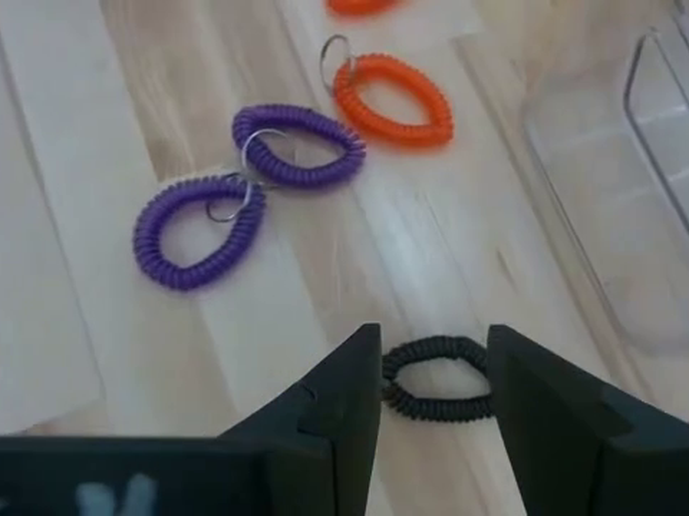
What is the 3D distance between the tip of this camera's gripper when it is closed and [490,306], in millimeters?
102

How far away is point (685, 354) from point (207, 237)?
219 millimetres

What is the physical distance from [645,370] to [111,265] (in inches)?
9.19

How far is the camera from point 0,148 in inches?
8.27

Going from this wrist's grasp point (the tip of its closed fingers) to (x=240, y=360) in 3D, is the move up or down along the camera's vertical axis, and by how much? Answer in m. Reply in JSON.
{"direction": "down", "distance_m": 0.022}

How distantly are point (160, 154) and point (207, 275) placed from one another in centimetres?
6.1

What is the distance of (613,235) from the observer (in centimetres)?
20.8

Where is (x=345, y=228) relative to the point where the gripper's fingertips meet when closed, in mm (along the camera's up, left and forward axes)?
(32, 21, 99)

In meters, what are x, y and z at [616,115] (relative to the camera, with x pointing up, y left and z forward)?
(0.072, -0.138, 0.223)

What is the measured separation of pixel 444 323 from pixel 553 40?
0.160 m

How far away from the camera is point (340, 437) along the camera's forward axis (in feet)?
0.201

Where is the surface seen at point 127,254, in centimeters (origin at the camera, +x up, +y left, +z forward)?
(0.1, 8.9, 20.1)

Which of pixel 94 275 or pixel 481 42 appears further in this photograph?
pixel 481 42

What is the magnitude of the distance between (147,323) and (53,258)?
1.83 inches

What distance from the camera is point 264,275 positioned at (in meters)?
0.201

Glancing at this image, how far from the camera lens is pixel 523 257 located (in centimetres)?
20.6

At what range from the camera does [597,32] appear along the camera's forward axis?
235 millimetres

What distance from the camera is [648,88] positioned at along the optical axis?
22.8 cm

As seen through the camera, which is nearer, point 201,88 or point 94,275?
point 94,275

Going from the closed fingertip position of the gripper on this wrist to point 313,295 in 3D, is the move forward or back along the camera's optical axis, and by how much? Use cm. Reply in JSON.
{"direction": "forward", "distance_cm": 9.2}

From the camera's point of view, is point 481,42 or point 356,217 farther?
point 481,42

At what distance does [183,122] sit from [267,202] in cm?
5.3

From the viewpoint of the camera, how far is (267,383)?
0.626 ft

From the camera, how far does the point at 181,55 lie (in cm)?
22.3

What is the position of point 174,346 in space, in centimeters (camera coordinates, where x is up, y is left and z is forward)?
(-3.5, 6.7, 19.3)
